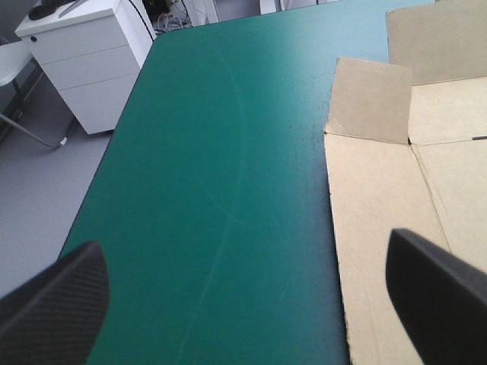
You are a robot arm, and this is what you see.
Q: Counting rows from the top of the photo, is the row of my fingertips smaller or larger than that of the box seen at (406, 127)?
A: Larger
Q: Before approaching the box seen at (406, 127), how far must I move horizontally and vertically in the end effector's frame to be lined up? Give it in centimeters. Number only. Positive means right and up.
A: +18.8, -4.1
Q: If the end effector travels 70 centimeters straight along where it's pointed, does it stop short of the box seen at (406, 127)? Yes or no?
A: No
